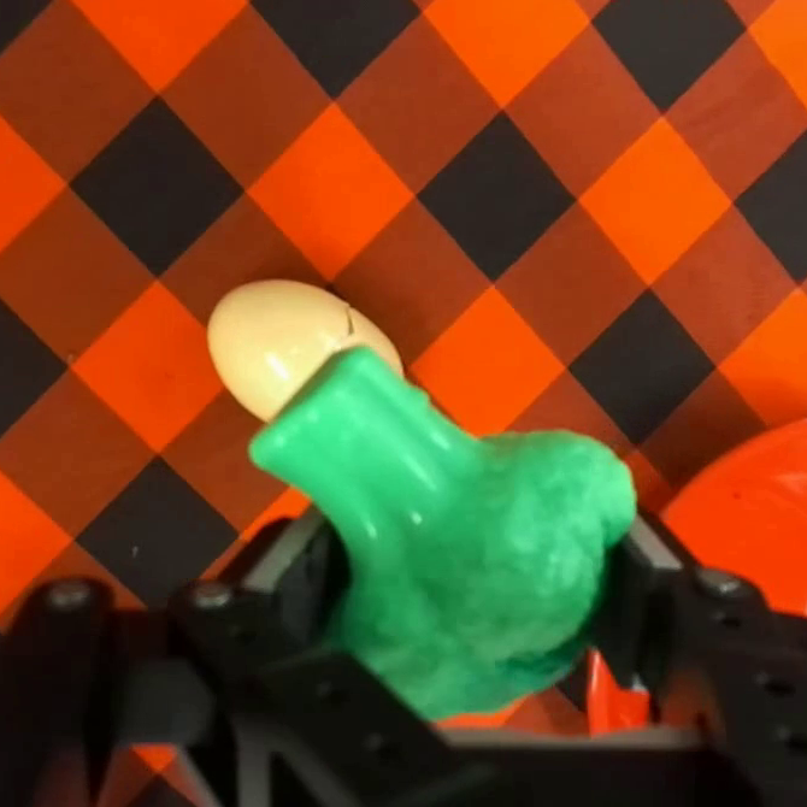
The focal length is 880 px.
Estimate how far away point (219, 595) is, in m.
0.12
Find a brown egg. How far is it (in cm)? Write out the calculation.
Pixel: (280, 323)
Edge pixels: (216, 367), (361, 314)
Apparent size = sqrt((361 - 216)^2 + (367 - 314)^2) = 154 px
Real size ≈ 4.7 cm
Distance from the camera = focal length * real size / apparent size = 880 * 4.7 / 154 = 26.9 cm
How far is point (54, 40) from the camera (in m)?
0.27
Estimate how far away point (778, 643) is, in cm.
10.8
